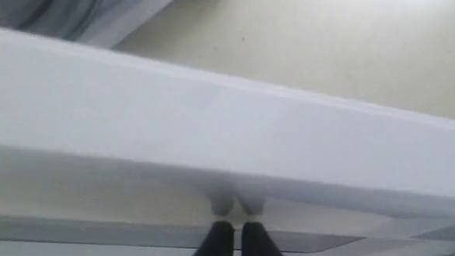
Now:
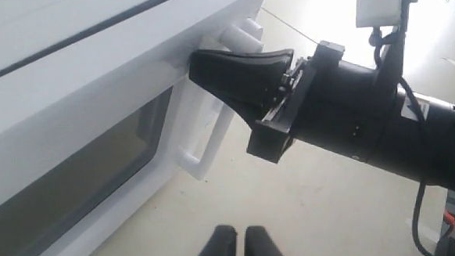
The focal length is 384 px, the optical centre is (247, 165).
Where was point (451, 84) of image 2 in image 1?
out of view
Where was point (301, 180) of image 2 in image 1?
[355, 54]
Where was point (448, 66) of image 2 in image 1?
out of view
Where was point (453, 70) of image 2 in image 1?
out of view
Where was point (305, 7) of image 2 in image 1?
out of view
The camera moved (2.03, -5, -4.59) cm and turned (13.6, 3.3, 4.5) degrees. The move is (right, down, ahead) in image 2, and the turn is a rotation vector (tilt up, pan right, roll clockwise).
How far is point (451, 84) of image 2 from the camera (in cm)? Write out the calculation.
Same point in image 1: out of view, so can't triangulate
Estimated depth ≈ 86.6 cm
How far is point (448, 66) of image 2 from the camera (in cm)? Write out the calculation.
Same point in image 1: out of view, so can't triangulate
Estimated depth ≈ 91.1 cm
